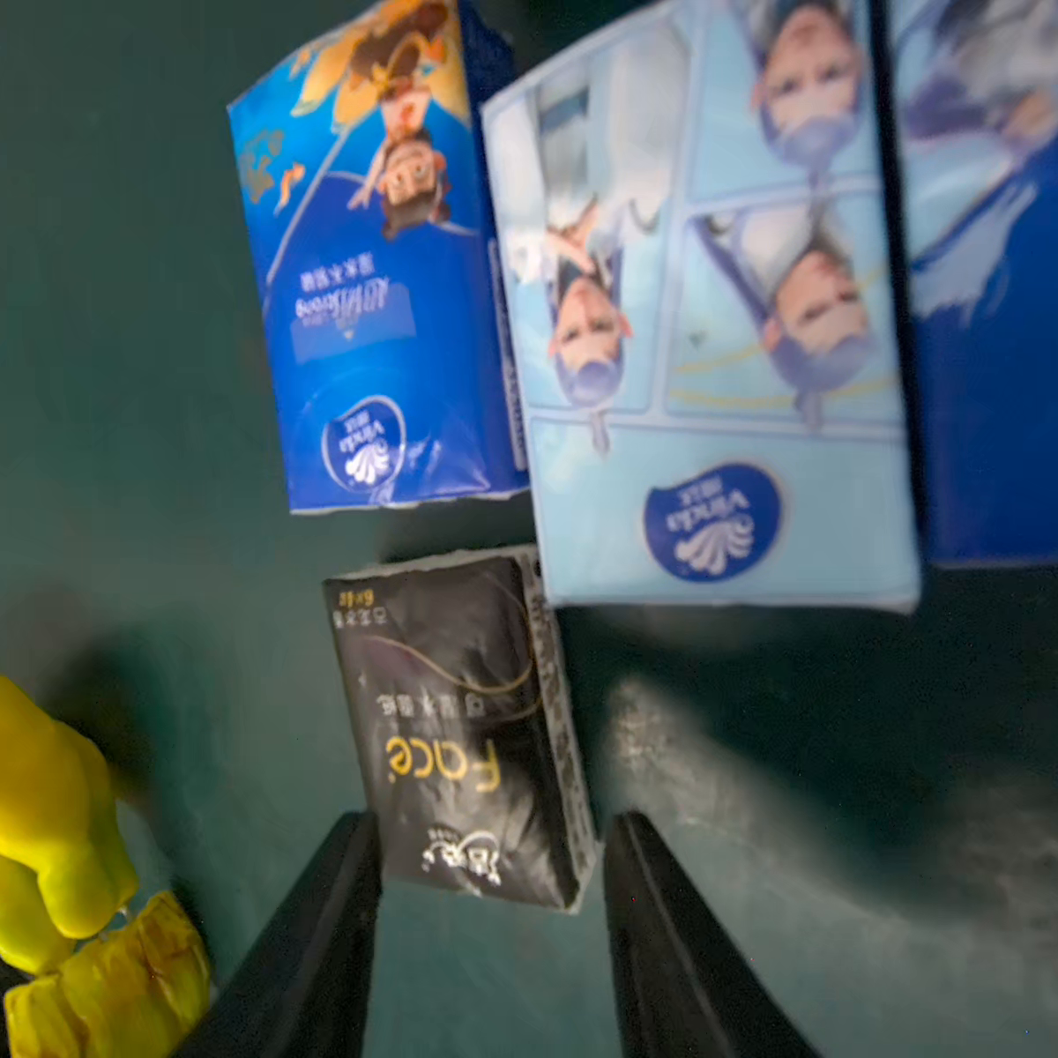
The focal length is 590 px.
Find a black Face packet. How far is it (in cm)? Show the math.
Pixel: (450, 655)
Edge pixels: (431, 558), (494, 896)
Apparent span = √((494 - 431)² + (896 - 558)²) = 344 px
Physical span ≈ 6.0 cm
Depth = focal length × physical span / apparent span = 590 × 6.0 / 344 = 10.3 cm
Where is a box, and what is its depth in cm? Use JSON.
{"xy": [355, 130], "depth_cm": 9.6}
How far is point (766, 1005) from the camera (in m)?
0.062
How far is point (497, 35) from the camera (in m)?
0.098
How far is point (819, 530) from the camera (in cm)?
7.3
